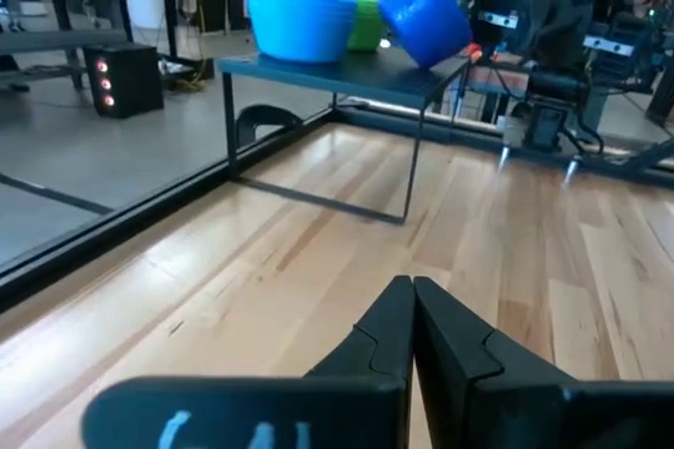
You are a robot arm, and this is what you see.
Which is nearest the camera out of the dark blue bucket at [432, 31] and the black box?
The dark blue bucket.
